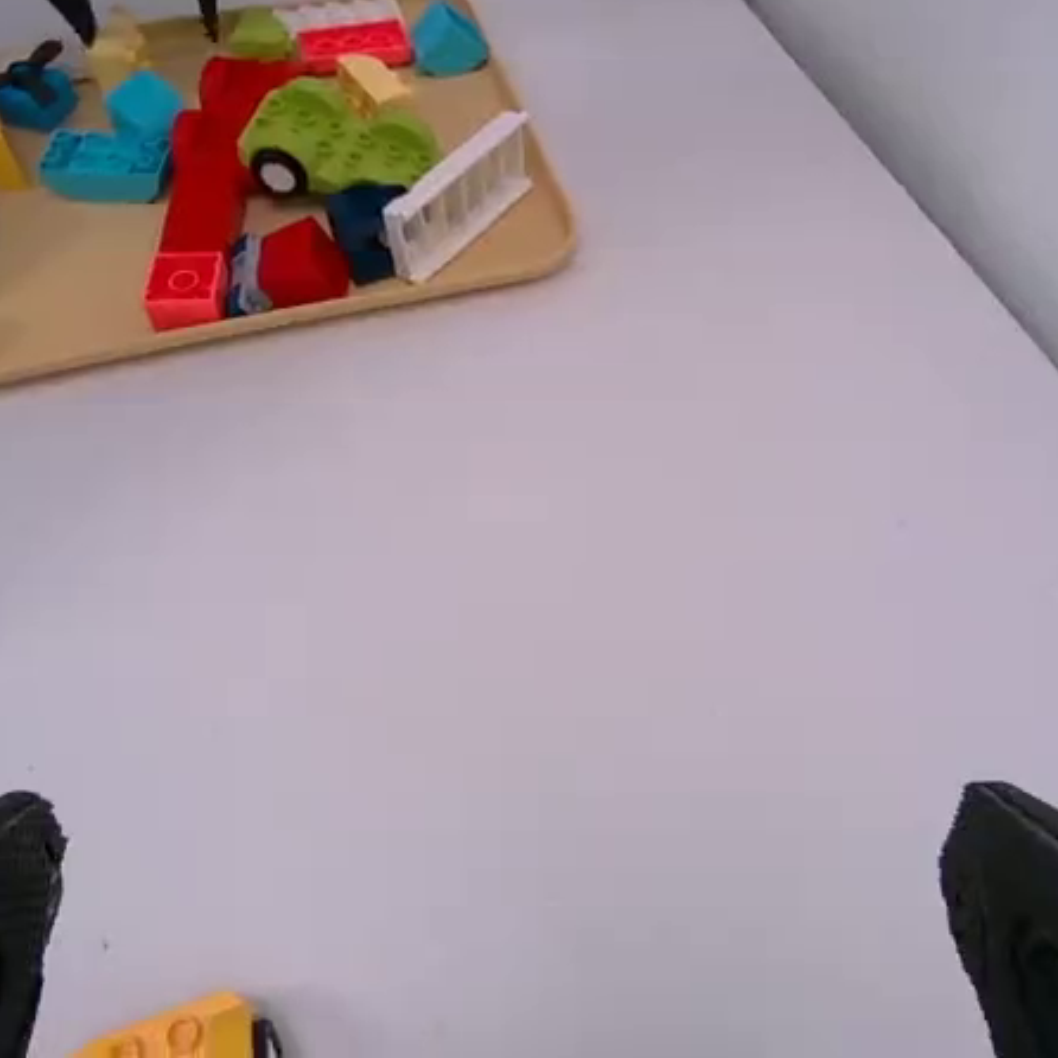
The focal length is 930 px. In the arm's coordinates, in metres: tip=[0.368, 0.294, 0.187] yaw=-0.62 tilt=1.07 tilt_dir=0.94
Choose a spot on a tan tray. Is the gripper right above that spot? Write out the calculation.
Tan tray: at (39, 297)
Spot straight below the gripper: (501, 1049)
Offset right in the picture ≈ -0.222 m
Offset up in the picture ≈ 0.313 m
Picture right, in the arm's axes = (cos(yaw), sin(yaw)) = (cos(-0.62), sin(-0.62)) = (0.814, -0.581)
Picture up, in the arm's axes = (-sin(yaw), cos(yaw)) = (0.581, 0.814)
Move = offset right · picture right + offset up · picture up = -0.222 · (0.814, -0.581) + 0.313 · (0.581, 0.814) = (0.001, 0.384) m
New position = tip + move = (0.368, 0.294) + (0.001, 0.384) = (0.369, 0.678) m
Distance to move = √(0.001² + 0.384²) = 0.384 m
Lined up (within 0.02 m)? 0.384 ≥ 0.02, so no
